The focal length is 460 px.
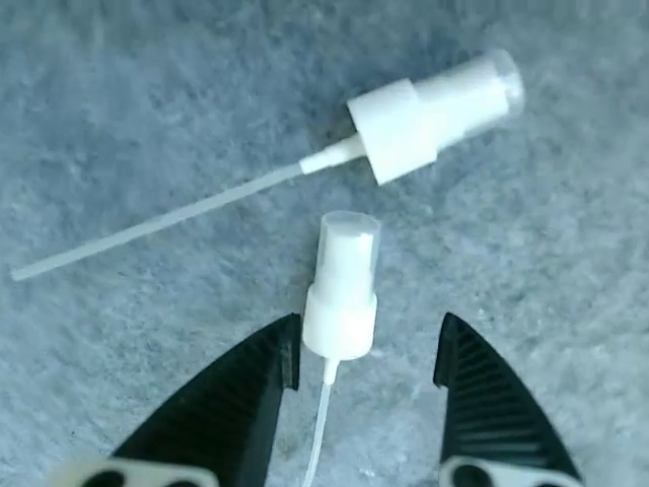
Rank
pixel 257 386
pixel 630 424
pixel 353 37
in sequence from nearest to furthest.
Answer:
1. pixel 257 386
2. pixel 353 37
3. pixel 630 424

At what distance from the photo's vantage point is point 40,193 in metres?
0.141

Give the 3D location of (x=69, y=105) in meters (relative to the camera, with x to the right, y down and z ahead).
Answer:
(-0.075, -0.039, 0.129)

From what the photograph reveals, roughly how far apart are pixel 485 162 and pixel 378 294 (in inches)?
2.08

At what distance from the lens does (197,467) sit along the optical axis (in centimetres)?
7.4

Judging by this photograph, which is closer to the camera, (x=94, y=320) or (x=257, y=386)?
(x=257, y=386)

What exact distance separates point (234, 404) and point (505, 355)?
10.4 centimetres

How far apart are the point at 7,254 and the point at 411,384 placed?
0.144 m

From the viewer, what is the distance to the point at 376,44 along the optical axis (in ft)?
0.392

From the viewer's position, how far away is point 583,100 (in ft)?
0.404

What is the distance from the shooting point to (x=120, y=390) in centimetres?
17.3

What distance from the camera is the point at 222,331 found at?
160 mm

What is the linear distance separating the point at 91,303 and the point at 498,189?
138 millimetres

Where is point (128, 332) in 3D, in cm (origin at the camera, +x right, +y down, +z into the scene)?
(-7.3, 3.1, 16.1)

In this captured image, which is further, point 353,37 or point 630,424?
point 630,424

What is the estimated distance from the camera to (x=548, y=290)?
0.483 feet

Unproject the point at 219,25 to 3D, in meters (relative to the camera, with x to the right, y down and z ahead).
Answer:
(-0.030, -0.057, 0.119)

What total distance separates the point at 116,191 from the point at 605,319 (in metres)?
0.161

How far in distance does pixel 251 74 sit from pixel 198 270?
0.064 metres

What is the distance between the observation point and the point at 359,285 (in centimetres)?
14.1

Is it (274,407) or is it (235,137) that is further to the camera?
(235,137)

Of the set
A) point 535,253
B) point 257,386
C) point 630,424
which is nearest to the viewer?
point 257,386

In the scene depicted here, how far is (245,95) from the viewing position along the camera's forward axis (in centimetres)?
12.6
